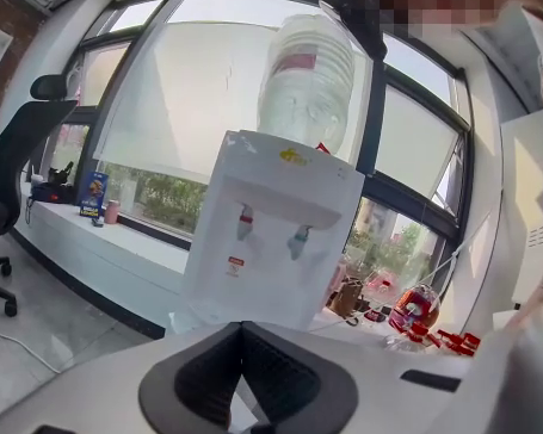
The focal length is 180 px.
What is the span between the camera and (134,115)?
0.94 metres

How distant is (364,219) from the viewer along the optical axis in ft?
3.62

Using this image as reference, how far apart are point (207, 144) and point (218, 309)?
90.7 cm

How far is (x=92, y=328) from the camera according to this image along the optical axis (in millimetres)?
462

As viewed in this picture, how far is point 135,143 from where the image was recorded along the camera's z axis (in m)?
0.94

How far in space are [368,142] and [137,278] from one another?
51.33 inches

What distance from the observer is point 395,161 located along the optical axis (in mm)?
1037

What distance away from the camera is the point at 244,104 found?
973 millimetres

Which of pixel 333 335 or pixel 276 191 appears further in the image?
pixel 333 335

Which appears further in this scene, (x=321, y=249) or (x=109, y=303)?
(x=109, y=303)

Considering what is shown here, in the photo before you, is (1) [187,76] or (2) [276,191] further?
(1) [187,76]

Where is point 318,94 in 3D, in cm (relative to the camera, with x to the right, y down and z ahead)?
(11.6, -28.8, 39.2)

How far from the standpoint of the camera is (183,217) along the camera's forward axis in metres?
0.99

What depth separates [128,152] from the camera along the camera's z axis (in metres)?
0.94

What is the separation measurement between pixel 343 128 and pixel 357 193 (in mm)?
217

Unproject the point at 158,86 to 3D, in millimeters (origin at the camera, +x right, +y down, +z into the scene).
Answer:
(-721, -918, 945)

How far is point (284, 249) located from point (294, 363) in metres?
0.30
